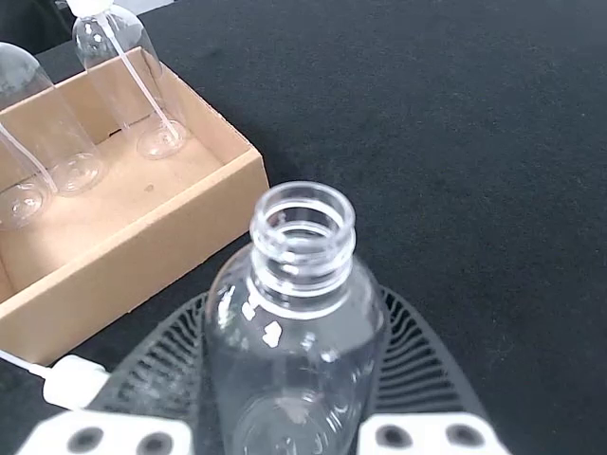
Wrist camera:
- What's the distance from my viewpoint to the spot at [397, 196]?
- 9.9 inches
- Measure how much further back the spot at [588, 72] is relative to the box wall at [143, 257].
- 3.1 inches
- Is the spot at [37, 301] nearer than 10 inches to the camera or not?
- yes
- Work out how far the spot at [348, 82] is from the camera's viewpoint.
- 12.1 inches
